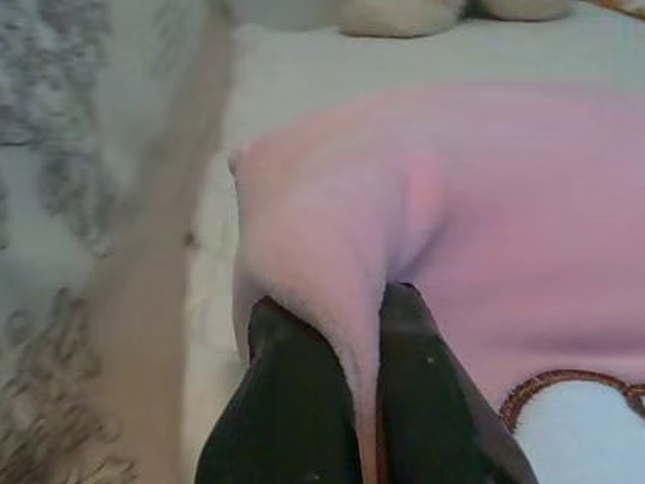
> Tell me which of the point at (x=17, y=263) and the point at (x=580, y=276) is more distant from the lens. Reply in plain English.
The point at (x=17, y=263).
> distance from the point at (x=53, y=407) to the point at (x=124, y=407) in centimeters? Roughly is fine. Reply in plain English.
About 5 cm apart.
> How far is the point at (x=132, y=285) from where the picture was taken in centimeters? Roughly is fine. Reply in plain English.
It's about 45 cm away.
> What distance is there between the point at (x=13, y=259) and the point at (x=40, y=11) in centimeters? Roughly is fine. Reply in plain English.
About 19 cm apart.
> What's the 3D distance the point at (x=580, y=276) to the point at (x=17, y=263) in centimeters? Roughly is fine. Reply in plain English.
Around 28 cm, point to point.
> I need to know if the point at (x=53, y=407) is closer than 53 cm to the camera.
yes
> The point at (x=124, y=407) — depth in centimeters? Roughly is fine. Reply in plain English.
Somewhere near 37 cm.
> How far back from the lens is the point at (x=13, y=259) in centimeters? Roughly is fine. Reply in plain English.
31 cm from the camera.
